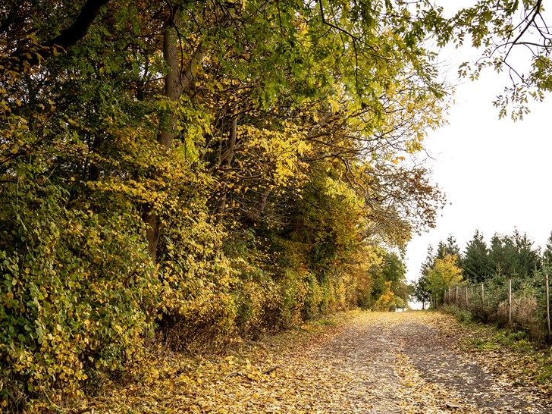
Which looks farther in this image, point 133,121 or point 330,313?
point 330,313

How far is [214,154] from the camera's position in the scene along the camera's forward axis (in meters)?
12.9

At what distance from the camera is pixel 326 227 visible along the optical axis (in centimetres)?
1710

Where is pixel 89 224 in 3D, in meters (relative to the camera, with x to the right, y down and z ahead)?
(-2.49, 0.24, 5.56)

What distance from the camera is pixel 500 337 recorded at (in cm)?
1258

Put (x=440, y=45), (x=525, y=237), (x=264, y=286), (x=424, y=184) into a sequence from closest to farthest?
(x=440, y=45) < (x=264, y=286) < (x=424, y=184) < (x=525, y=237)

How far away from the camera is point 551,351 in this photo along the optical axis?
9555 millimetres

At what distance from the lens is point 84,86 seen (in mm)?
6216

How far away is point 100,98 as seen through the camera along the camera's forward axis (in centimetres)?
645

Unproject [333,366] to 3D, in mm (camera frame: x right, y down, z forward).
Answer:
(1354, 3800, 10139)

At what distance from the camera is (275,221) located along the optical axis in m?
14.5

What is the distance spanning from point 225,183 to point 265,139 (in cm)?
152

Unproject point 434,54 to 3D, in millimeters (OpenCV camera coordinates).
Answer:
(2891, -2788, 7864)

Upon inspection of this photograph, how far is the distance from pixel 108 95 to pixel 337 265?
594 inches

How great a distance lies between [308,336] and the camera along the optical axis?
598 inches

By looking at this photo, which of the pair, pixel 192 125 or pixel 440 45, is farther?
pixel 192 125

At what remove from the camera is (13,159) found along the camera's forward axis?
4.41 meters

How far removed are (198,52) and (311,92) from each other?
4.45m

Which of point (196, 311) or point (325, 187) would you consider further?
point (325, 187)

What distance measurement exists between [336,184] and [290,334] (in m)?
5.92

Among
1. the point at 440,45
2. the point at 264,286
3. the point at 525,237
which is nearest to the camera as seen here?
the point at 440,45

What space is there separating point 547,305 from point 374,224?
869cm

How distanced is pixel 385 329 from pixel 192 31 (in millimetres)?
15326
